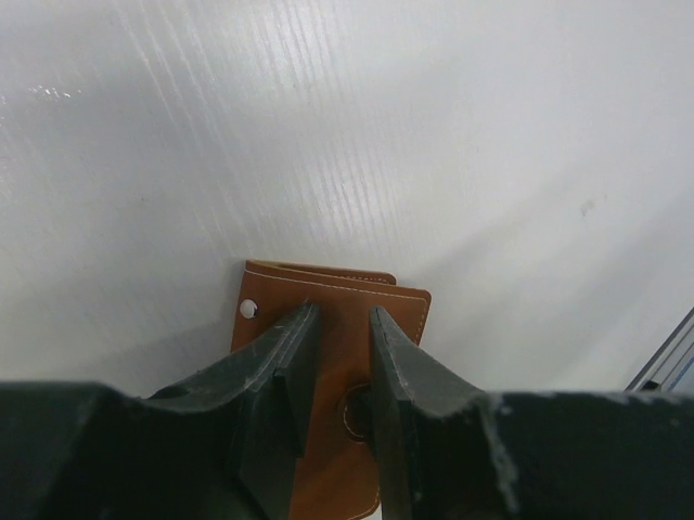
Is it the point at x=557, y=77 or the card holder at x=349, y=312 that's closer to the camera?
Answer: The card holder at x=349, y=312 is closer to the camera.
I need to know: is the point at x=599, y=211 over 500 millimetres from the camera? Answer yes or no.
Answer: No.
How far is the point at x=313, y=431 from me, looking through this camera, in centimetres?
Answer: Looks like 16.3 centimetres.
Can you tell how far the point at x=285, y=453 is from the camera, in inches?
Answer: I'd estimate 3.9 inches.
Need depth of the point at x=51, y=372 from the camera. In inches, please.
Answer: Somewhere near 4.8 inches.
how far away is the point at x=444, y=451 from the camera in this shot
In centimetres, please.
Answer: Approximately 4.0 centimetres.
